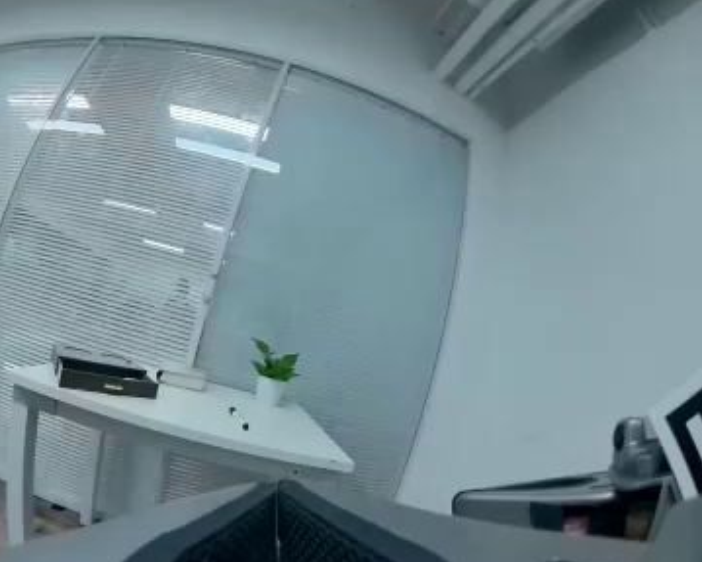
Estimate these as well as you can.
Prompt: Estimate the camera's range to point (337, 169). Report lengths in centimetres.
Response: 142 centimetres

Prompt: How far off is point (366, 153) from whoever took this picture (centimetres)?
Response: 150 centimetres

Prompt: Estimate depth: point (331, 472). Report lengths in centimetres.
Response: 57 centimetres

